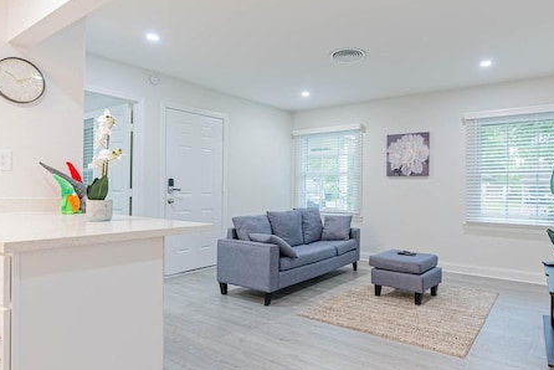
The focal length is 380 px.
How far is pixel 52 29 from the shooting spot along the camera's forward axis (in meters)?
2.36

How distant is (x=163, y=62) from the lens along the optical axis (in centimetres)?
419

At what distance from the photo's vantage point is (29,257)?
1.38 meters

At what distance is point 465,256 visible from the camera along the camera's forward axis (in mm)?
4885

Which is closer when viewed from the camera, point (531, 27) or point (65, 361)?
point (65, 361)

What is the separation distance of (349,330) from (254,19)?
2.57 metres

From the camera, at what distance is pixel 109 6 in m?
2.92

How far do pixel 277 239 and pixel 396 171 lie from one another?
260cm

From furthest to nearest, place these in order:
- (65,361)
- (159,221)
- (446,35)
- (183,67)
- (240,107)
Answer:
1. (240,107)
2. (183,67)
3. (446,35)
4. (159,221)
5. (65,361)

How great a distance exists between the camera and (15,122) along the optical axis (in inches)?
101

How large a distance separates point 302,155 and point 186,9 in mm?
3838

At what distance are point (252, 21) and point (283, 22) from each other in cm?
25

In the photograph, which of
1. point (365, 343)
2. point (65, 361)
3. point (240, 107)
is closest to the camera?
point (65, 361)

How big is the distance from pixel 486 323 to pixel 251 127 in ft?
13.3

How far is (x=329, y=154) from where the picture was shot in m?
6.22

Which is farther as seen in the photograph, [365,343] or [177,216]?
[177,216]

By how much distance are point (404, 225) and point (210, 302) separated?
10.1ft

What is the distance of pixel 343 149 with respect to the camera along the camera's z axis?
6072 millimetres

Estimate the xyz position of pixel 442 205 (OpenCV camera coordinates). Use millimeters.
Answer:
(2247, 279, 5083)

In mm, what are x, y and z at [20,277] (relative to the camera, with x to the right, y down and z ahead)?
(-892, 324, 1360)

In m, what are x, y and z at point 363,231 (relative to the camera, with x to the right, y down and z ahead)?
(1.33, 0.72, 5.81)

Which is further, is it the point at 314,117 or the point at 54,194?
the point at 314,117

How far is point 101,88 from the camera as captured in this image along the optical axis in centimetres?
407
